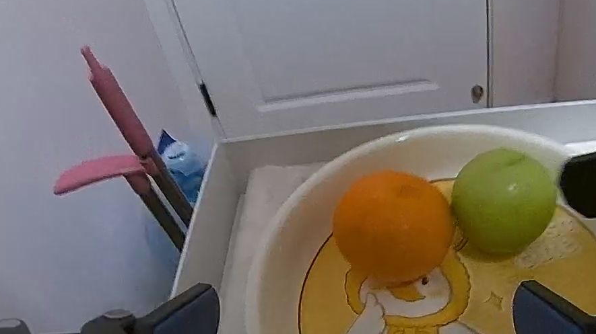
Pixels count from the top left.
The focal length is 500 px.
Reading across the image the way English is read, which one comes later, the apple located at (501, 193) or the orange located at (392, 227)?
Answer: the apple
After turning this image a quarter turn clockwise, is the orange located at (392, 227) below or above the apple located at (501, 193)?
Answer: above
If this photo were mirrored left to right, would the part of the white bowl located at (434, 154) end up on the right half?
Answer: no
